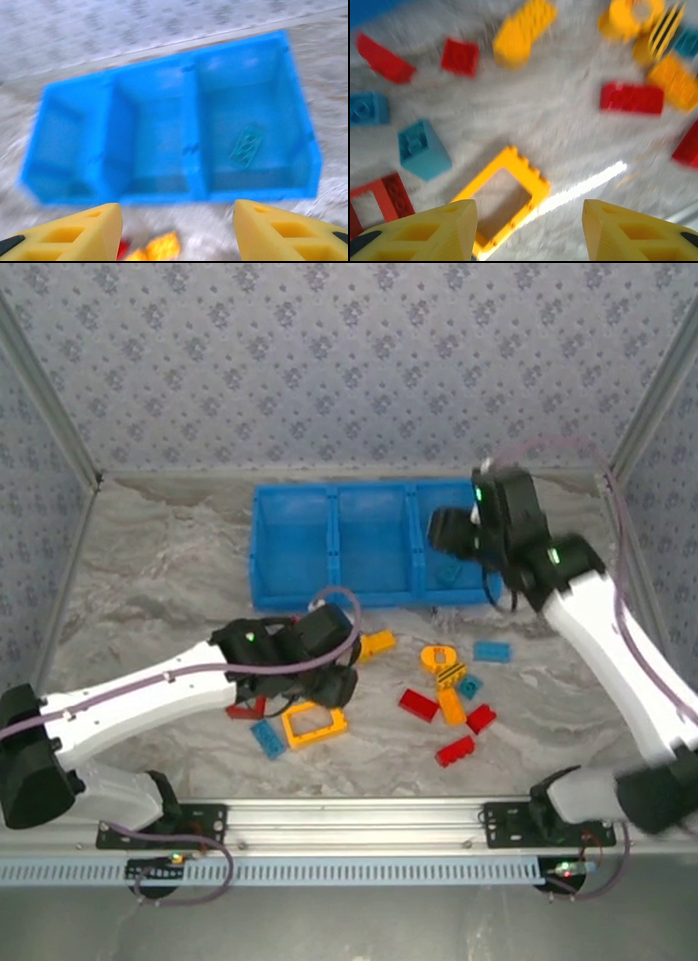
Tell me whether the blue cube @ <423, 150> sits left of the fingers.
Yes.
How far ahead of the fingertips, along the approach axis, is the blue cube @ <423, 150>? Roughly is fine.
~4 inches.
